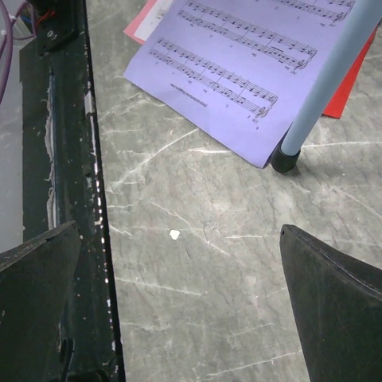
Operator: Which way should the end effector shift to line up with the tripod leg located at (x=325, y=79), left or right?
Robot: right
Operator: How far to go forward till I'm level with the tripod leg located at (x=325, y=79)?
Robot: 8.3cm
